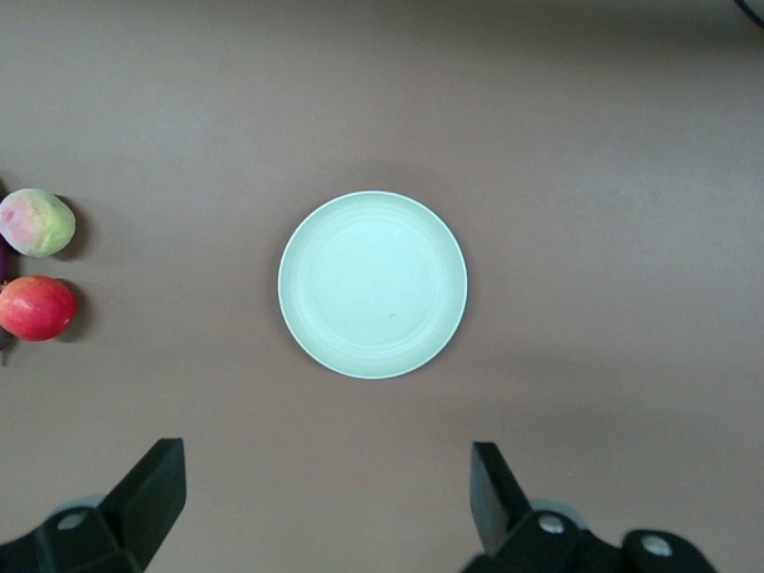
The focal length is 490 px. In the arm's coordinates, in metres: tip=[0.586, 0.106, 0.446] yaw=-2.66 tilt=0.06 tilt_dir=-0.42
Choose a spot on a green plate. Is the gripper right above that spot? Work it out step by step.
Green plate: at (374, 276)
Going straight down, the gripper lands at: (365, 298)
Offset right in the picture: about 0.012 m
Offset up in the picture: about 0.027 m
Picture right, in the arm's axes = (cos(yaw), sin(yaw)) = (cos(-2.66), sin(-2.66)) = (-0.886, -0.463)
Picture up, in the arm's axes = (-sin(yaw), cos(yaw)) = (0.463, -0.886)
Move = offset right * picture right + offset up * picture up = 0.012 * (-0.886, -0.463) + 0.027 * (0.463, -0.886) = (0.002, -0.029) m
Goal = tip + move = (0.586, 0.106) + (0.002, -0.029) = (0.588, 0.077) m
Distance to move = sqrt(0.002^2 + (-0.029)^2) = 0.029 m
Lined up (within 0.02 m)? 0.029 >= 0.02, so no
